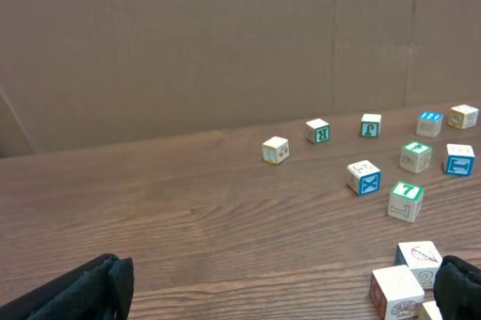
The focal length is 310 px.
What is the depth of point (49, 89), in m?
0.589
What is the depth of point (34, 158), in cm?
59.6
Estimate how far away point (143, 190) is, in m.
0.454
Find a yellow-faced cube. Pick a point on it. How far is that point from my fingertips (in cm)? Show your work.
Where the fingertips would meet: at (269, 272), depth ≈ 9.5 cm
Yellow-faced cube: at (276, 149), depth ≈ 46.2 cm
Forward = object depth - fingertip depth = 46.2 - 9.5 = 36.7 cm
Right of the fingertips ≈ 0.7 cm
Down from the fingertips ≈ -5.7 cm
Total distance = √(forward² + right² + down²) = √(36.7² + 0.7² + (-5.7)²) = 37.1 cm
